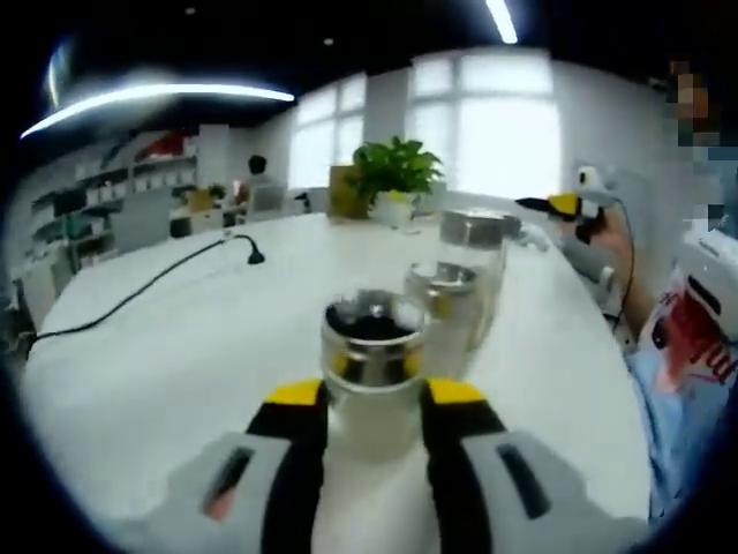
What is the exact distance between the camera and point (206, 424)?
4.20 inches

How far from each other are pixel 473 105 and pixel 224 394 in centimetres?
278.2

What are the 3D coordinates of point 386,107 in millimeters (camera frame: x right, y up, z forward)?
(135, 2072, 2485)

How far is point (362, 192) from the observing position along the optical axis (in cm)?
90.5

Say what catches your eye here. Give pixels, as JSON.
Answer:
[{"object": "glass seasoning bottle", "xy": [371, 367]}, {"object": "white table", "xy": [173, 358]}, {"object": "black cable", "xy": [138, 291]}]

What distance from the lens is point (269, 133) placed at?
4073mm

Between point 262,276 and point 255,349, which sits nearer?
point 255,349

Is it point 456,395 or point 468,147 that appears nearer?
point 456,395

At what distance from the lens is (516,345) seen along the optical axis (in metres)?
0.205

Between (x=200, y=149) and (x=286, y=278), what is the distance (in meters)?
5.100

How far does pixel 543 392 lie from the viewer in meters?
0.140

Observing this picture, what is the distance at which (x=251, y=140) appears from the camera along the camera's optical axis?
427.8cm

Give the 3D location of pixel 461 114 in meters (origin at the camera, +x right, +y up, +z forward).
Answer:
(0.899, 1.670, 2.005)

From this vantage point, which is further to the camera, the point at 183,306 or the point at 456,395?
the point at 183,306

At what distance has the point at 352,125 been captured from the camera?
2.871 meters

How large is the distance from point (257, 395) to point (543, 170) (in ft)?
8.184

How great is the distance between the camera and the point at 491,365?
0.181 meters

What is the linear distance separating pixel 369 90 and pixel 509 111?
183.0 cm
